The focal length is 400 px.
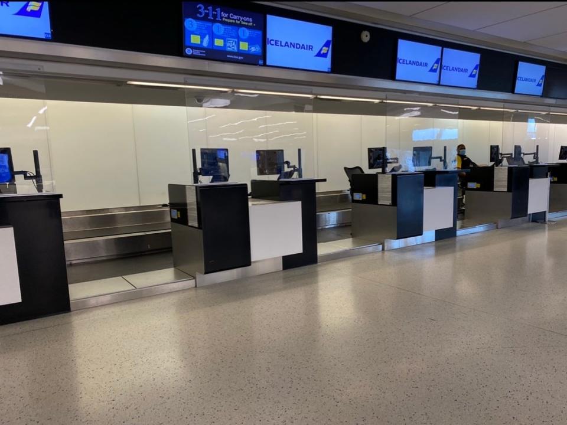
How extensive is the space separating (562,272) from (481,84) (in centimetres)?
411

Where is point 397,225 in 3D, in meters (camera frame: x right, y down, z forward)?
(1.61, 0.18, 5.70)

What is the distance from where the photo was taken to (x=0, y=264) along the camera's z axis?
10.6 feet

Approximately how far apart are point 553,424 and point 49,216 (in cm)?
378

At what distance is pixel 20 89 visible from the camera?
368 centimetres

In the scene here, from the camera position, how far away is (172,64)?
168 inches

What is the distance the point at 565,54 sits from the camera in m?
8.22

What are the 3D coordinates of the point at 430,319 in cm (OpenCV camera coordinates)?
(118, 86, 324)

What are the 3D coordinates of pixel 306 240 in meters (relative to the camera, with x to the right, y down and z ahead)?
(0.29, 0.35, 5.09)

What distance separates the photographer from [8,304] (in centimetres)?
337

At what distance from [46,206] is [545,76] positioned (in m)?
9.23

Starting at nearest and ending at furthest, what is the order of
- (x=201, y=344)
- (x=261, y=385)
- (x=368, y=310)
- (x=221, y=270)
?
1. (x=261, y=385)
2. (x=201, y=344)
3. (x=368, y=310)
4. (x=221, y=270)

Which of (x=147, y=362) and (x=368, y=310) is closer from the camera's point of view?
(x=147, y=362)

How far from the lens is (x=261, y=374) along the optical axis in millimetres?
2455

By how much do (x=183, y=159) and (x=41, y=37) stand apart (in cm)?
466

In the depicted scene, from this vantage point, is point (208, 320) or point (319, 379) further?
point (208, 320)

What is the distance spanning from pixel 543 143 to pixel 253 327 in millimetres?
7907

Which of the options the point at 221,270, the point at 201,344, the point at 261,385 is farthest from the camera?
the point at 221,270

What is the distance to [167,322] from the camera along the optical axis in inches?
132

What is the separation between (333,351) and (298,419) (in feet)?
2.51

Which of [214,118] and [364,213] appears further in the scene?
[364,213]

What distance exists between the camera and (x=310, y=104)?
570 cm

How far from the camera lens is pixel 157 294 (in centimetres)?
413
